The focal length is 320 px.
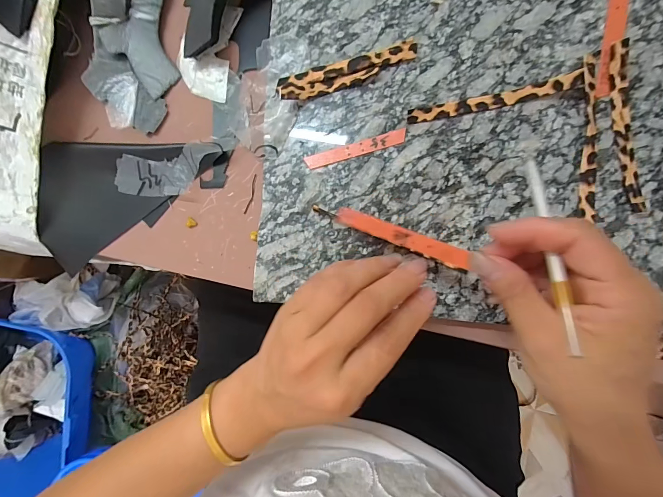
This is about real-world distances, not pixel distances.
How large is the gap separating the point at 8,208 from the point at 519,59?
0.477 m

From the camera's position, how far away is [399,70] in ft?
0.885

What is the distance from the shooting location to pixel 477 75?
262 mm

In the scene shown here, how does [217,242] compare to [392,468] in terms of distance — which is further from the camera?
[217,242]

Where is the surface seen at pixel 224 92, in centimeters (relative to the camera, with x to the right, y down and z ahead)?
(-10.0, -14.5, 29.9)

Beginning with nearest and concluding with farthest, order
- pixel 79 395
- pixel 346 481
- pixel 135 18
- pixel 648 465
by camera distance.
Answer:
pixel 648 465 → pixel 346 481 → pixel 135 18 → pixel 79 395

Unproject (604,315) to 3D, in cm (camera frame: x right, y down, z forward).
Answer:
(13.1, 3.2, 15.4)

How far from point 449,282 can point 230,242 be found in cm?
19.5

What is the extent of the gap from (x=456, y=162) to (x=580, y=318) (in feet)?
0.482

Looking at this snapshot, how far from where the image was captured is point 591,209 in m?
0.242

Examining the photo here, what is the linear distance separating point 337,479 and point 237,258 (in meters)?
0.191

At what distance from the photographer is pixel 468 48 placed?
0.263m

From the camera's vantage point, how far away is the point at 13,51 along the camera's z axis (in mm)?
295

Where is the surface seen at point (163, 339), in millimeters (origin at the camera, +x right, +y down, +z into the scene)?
(-464, 253, 890)

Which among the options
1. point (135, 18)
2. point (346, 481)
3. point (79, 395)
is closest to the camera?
point (346, 481)

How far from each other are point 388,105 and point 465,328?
192 millimetres

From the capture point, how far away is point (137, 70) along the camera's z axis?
0.306 m

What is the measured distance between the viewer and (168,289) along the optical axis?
901mm

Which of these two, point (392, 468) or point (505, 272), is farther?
point (392, 468)

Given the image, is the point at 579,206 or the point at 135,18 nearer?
the point at 579,206

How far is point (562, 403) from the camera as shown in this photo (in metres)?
0.165

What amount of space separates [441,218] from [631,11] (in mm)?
215

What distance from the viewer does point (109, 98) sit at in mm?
309
